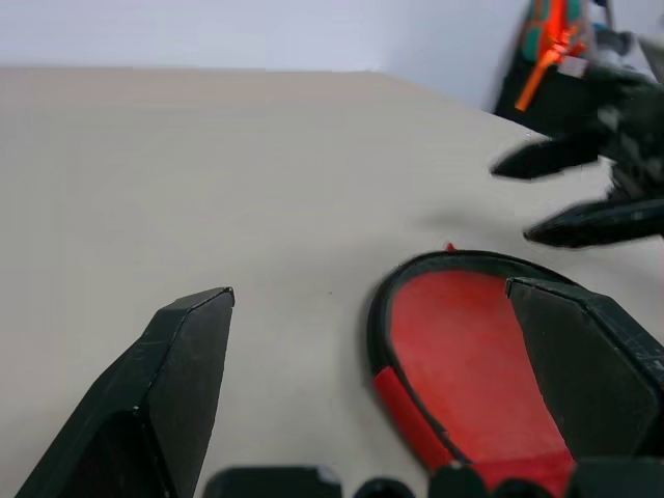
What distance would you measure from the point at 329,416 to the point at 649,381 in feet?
0.460

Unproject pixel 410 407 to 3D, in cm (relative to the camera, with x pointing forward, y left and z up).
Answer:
(16.9, -3.2, -6.6)

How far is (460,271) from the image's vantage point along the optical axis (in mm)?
274

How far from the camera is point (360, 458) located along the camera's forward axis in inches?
6.63

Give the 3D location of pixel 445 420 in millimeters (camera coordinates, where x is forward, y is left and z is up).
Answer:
(174, -49, -74)

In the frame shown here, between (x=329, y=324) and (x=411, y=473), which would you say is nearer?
(x=411, y=473)

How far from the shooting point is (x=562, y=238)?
22.0cm

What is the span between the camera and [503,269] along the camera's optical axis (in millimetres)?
280

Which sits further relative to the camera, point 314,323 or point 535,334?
point 314,323

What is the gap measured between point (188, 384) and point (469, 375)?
0.532 ft

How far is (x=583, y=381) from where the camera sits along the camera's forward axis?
0.074m

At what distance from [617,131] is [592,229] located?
2.94 inches

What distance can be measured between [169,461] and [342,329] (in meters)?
0.165

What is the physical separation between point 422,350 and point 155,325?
158 mm

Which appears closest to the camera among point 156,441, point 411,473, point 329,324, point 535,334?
point 156,441

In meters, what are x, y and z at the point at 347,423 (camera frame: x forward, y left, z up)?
(0.179, -0.007, -0.077)

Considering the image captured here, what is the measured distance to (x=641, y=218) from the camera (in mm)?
202

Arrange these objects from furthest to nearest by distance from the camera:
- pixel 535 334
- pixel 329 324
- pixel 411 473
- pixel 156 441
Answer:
pixel 329 324, pixel 411 473, pixel 535 334, pixel 156 441

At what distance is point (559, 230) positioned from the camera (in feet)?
0.714

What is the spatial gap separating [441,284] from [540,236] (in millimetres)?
64

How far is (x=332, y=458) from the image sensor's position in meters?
0.166

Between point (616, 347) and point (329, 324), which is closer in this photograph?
point (616, 347)

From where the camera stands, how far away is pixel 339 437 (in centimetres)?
17.4
